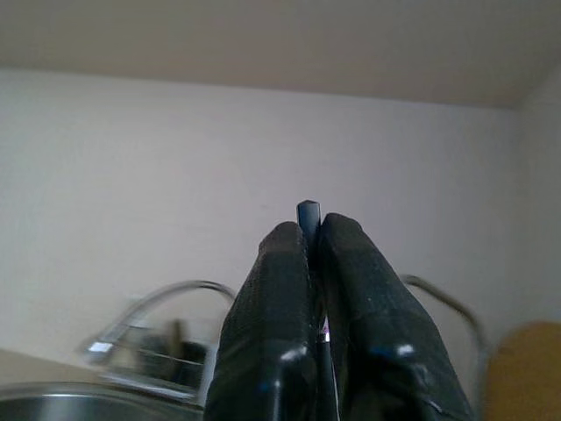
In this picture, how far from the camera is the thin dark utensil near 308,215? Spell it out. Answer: Ten centimetres
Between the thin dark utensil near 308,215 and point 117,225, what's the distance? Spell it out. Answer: Eighty-seven centimetres
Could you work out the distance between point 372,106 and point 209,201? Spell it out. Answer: Forty-eight centimetres
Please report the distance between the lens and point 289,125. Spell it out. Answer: Ninety centimetres
